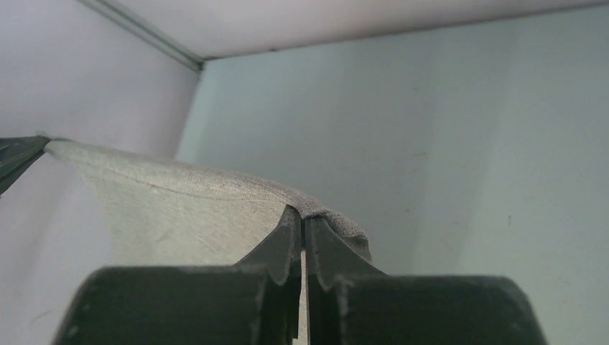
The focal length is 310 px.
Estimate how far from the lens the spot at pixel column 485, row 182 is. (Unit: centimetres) 33.1
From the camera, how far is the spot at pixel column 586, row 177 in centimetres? 28.5
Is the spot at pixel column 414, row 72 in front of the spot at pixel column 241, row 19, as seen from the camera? yes
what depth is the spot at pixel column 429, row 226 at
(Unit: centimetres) 35.0
